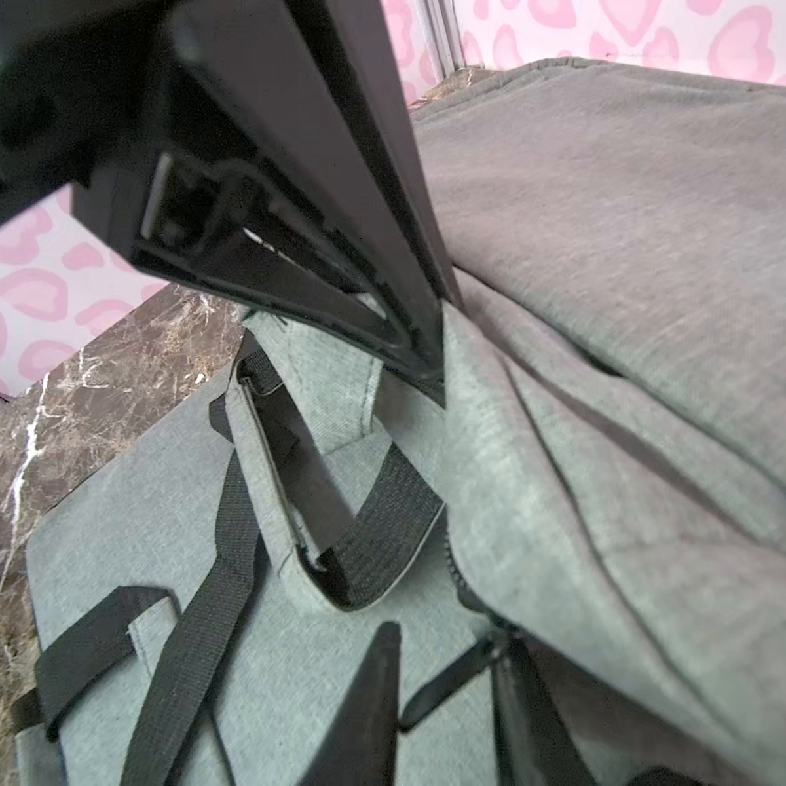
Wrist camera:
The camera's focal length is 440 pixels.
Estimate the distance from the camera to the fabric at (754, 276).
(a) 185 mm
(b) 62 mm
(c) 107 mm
(c) 107 mm
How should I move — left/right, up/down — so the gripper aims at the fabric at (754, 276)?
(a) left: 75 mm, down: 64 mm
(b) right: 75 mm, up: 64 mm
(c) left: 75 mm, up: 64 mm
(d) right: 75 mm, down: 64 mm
(b) right: 75 mm, up: 64 mm
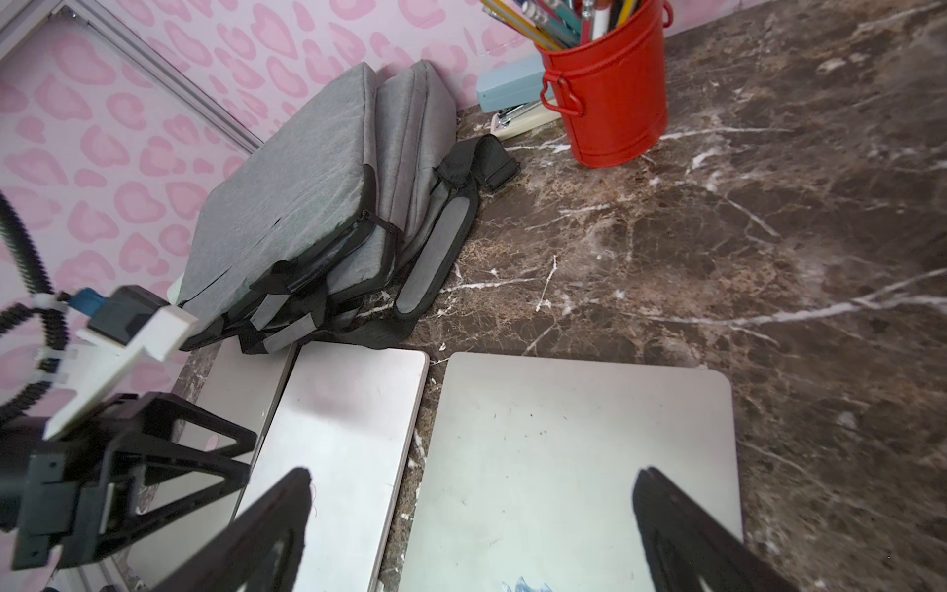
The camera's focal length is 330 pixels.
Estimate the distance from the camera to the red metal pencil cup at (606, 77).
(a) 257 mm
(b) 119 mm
(a) 257 mm
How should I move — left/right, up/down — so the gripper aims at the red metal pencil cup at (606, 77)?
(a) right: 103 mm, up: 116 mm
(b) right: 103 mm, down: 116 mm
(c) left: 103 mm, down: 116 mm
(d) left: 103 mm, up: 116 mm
(a) right: 103 mm, up: 116 mm
